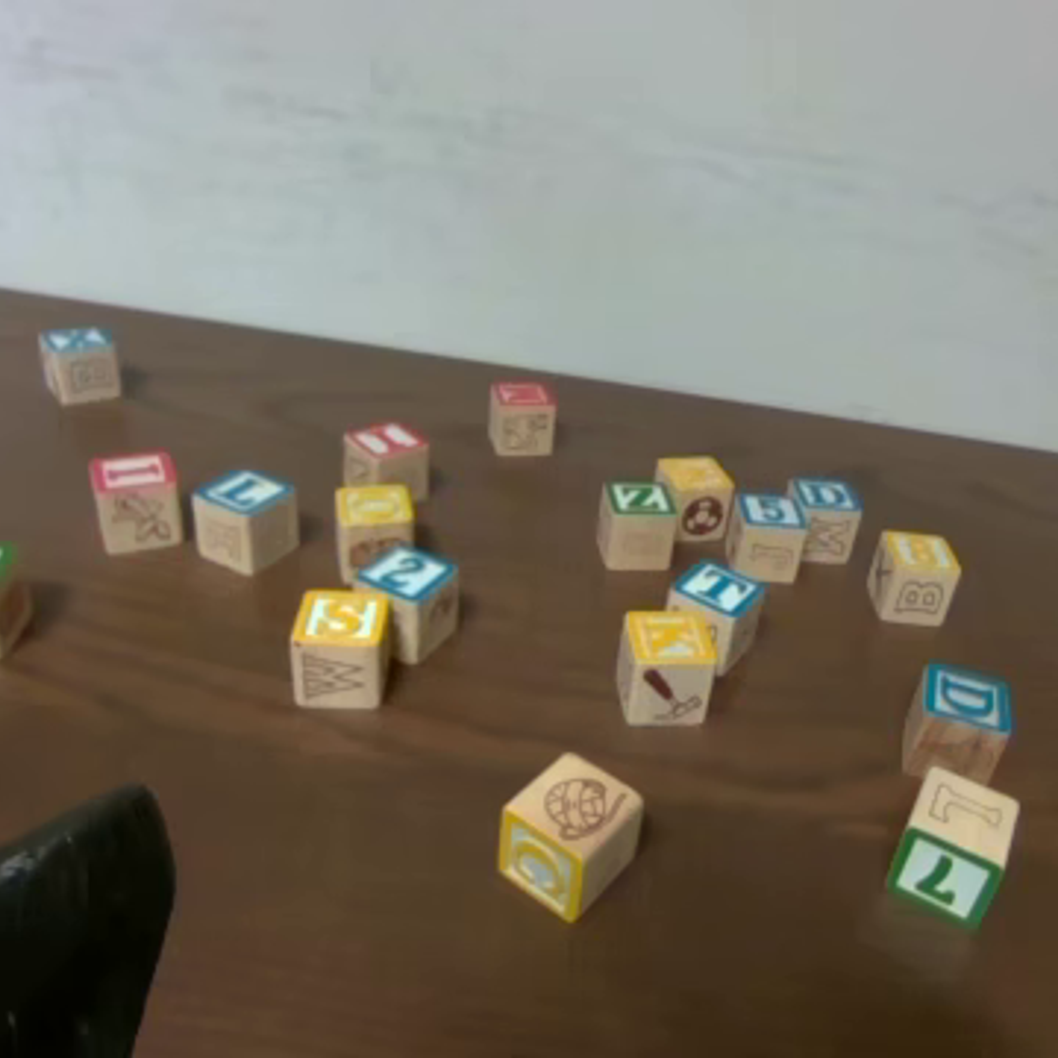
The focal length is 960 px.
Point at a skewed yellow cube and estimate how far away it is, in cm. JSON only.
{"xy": [577, 809], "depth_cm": 27.2}
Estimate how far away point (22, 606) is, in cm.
34.7
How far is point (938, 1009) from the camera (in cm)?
26.6
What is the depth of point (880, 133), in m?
0.538
